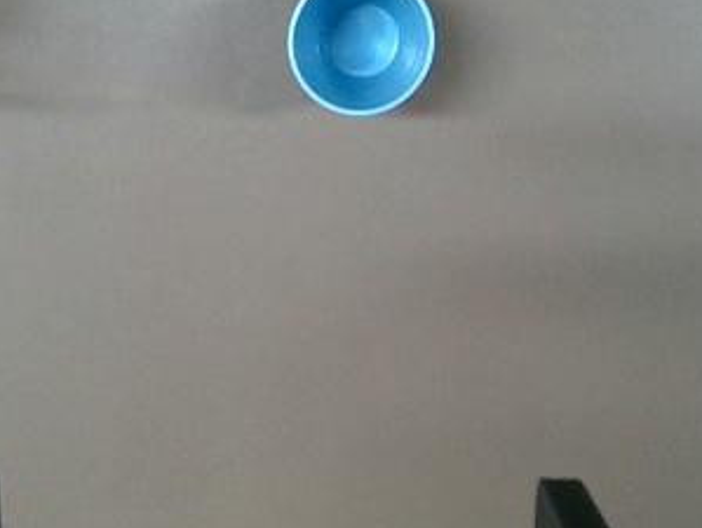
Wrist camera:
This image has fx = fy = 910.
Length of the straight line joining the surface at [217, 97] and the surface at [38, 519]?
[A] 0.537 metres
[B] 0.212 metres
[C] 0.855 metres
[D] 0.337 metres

[D]

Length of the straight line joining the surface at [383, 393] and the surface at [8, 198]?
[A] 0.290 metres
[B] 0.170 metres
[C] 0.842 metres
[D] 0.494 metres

[A]

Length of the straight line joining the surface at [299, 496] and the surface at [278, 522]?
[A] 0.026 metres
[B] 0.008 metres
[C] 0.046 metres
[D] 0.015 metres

[A]

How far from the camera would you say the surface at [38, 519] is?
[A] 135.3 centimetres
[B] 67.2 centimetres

[B]

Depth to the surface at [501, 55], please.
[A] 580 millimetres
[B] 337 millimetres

[A]

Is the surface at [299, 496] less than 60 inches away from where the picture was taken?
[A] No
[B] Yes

[B]

